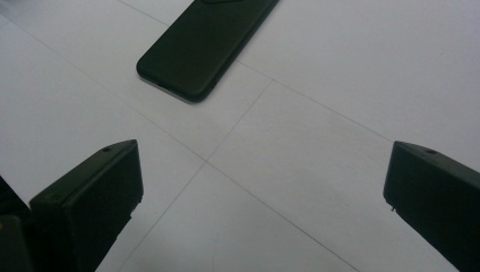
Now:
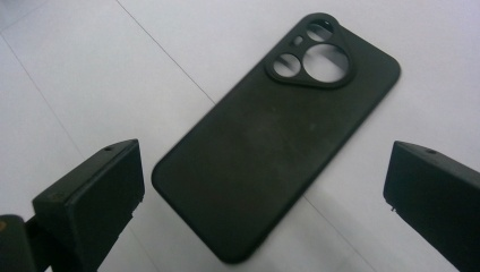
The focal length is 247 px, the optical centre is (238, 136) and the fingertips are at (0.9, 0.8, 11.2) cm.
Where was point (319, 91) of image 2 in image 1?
[233, 3]
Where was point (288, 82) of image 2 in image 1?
[214, 2]
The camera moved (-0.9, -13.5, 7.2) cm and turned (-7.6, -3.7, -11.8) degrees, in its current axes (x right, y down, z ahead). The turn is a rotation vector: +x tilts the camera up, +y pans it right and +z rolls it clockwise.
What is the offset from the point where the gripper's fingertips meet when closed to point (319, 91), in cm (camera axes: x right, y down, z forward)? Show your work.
Match in image 1: (233, 3)
Lens distortion: small
With the camera's turn undone = (233, 3) rotated by (7.6, 3.7, 11.8) degrees = (283, -40)
Disparity in y = -40 - 91 = -131 px
Pixels from centre = -40 - 136 = -176 px
Depth = (focal length · move down - pixels from centre · move ahead) / disparity = (247 · (-13.5) - (-176) · 7.2) / (-131) = (-3334.5 - (-1267.2)) / (-131) = -2067.3 / (-131) = 15.8 cm
Right of the camera = (x - centre x) · depth / focal length = (319 - 238) · 15.8 / 247 = 5.2 cm
Down from the camera = (y - centre y) · depth / focal length = (91 - 136) · 15.8 / 247 = -2.9 cm
From the fingertips = (right, down, depth) - fingertips = (5.2, -2.9, 15.8) - (0.9, 0.8, 11.2) = (4.3, -3.7, 4.6) cm
Between the fingers? no
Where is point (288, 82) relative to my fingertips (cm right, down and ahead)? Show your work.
Match in image 1: (214, 2)
Lens distortion: small
With the camera's turn undone = (214, 2) rotated by (7.6, 3.7, 11.8) degrees = (262, -44)
Disparity in y = -44 - 82 = -126 px
Pixels from centre = -44 - 136 = -180 px
Depth = (focal length · move down - pixels from centre · move ahead) / disparity = (247 · (-13.5) - (-180) · 7.2) / (-126) = (-3334.5 - (-1296)) / (-126) = -2038.5 / (-126) = 16.2 cm
Right of the camera = (x - centre x) · depth / focal length = (288 - 238) · 16.2 / 247 = 3.3 cm
Down from the camera = (y - centre y) · depth / focal length = (82 - 136) · 16.2 / 247 = -3.5 cm
From the fingertips = (right, down, depth) - fingertips = (3.3, -3.5, 16.2) - (0.9, 0.8, 11.2) = (2.4, -4.3, 5.0) cm
Between the fingers? no
